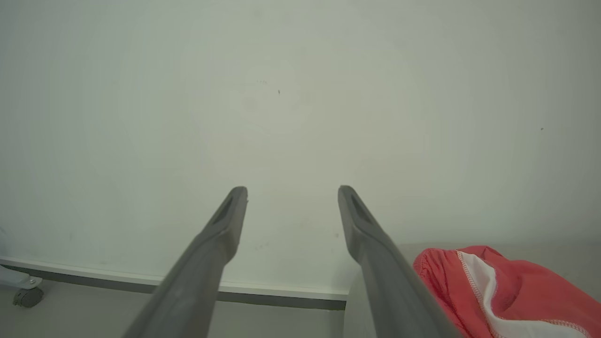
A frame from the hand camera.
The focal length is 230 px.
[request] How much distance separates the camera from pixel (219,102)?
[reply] The distance from the camera to pixel (219,102) is 48.4 cm.
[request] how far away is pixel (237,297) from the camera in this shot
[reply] The range from the camera to pixel (237,297) is 67.7 cm.
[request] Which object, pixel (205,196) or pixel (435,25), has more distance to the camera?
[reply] From the camera's viewpoint, the farther of pixel (205,196) and pixel (435,25) is pixel (205,196).
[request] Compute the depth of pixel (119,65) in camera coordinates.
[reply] The distance from the camera to pixel (119,65) is 46.6 cm.
